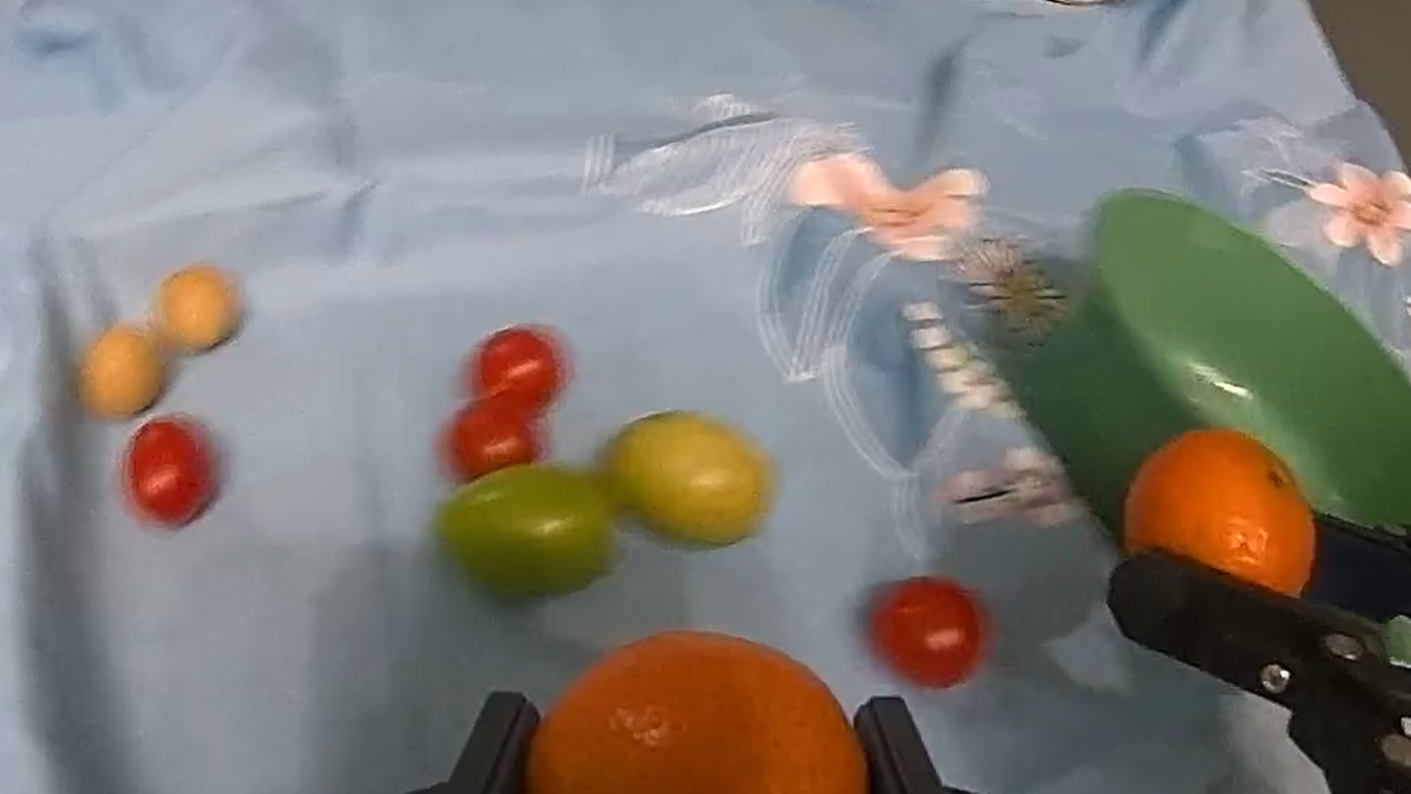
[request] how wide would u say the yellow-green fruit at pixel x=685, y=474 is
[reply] Approximately 1.8 inches.
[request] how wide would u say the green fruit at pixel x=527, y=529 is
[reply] Approximately 1.8 inches.
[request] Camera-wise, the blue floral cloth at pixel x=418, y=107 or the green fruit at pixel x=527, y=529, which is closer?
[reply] The green fruit is in front.
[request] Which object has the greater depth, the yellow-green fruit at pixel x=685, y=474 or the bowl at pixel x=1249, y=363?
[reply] The bowl lies farther out.
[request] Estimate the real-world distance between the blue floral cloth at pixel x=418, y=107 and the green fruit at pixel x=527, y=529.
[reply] I'd say 8.8 inches.
